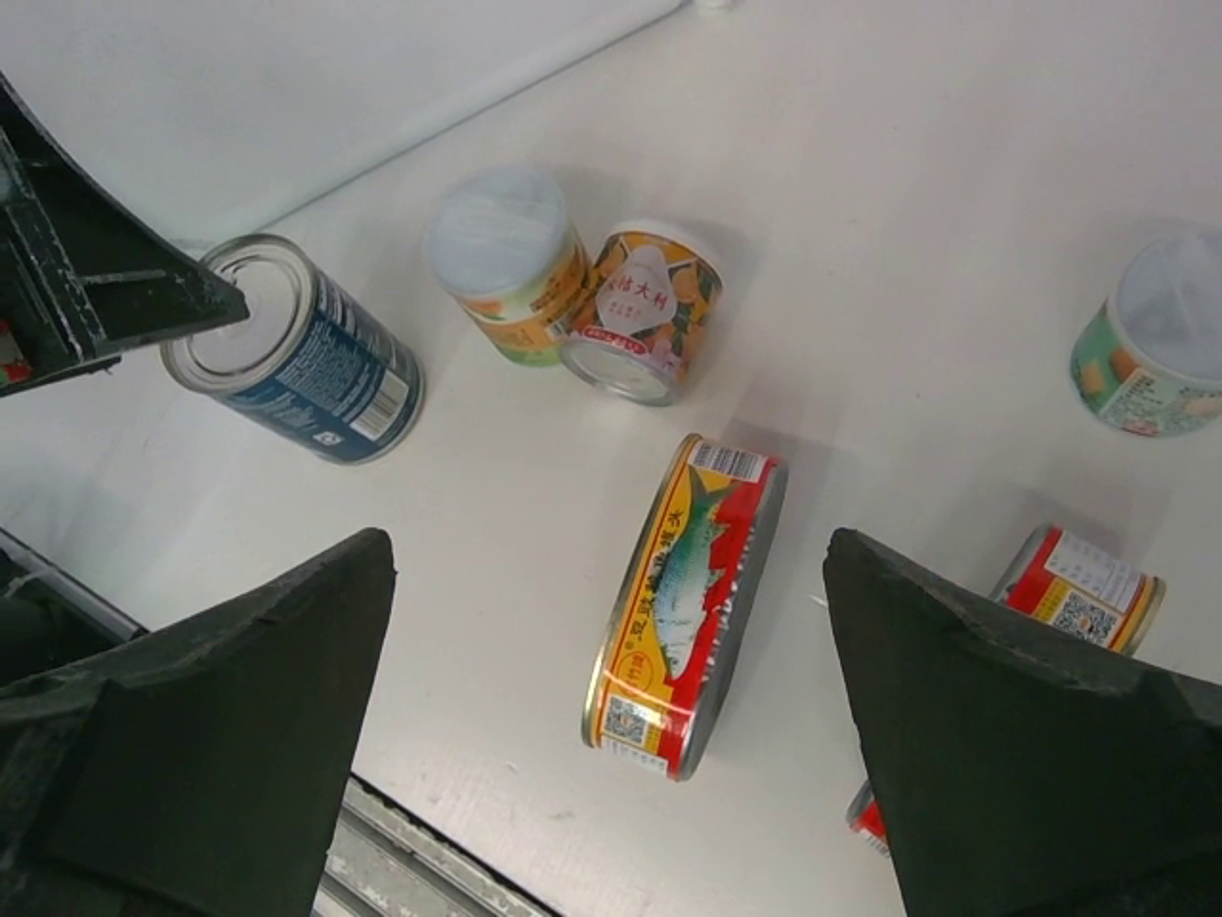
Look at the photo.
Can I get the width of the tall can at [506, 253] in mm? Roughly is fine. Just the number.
68

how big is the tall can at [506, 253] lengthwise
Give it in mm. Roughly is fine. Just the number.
107

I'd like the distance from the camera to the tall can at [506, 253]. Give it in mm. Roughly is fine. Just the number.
355

